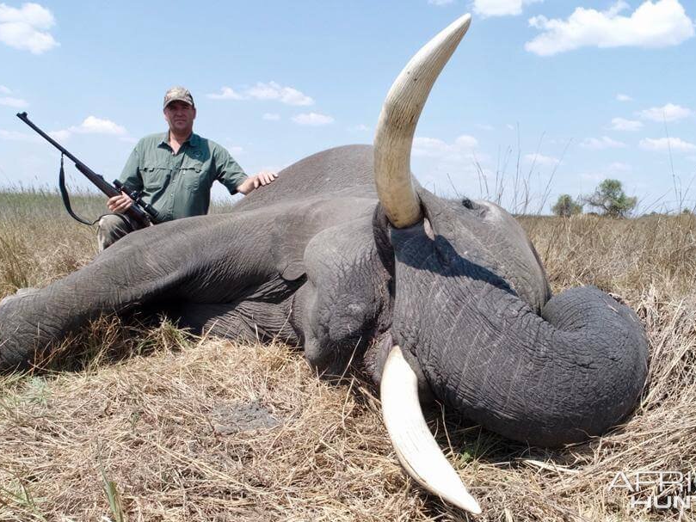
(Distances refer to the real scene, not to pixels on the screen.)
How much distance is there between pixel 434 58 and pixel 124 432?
1873 mm

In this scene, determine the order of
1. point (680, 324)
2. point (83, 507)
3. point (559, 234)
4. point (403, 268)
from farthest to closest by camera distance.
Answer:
point (559, 234) → point (680, 324) → point (403, 268) → point (83, 507)

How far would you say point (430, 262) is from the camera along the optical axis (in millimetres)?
2604

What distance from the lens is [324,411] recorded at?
9.39 feet

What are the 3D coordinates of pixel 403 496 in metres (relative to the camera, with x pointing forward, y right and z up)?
(2.28, 0.19, -0.82)

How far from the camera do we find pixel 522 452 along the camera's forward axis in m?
2.51

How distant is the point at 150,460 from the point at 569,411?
152 cm

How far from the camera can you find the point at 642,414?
2593 millimetres

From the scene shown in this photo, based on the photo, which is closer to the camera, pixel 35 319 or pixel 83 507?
pixel 83 507

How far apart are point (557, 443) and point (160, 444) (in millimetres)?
1500

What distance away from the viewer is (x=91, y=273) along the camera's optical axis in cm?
347

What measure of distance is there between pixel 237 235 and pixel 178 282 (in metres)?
0.43

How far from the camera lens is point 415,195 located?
8.70 feet

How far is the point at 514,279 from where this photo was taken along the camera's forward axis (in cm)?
265

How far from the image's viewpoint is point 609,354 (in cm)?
233

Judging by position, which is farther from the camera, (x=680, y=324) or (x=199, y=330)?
(x=199, y=330)

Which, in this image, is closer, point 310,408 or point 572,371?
point 572,371

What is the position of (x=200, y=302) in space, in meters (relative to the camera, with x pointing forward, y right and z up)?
(3.83, -0.87, -0.24)

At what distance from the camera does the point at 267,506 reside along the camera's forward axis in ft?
7.32

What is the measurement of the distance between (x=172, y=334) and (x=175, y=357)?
196mm

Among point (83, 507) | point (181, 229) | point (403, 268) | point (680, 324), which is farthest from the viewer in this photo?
point (181, 229)

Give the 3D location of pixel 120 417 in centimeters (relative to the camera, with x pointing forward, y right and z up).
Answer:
(279, -98, -67)

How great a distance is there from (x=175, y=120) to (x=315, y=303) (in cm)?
332
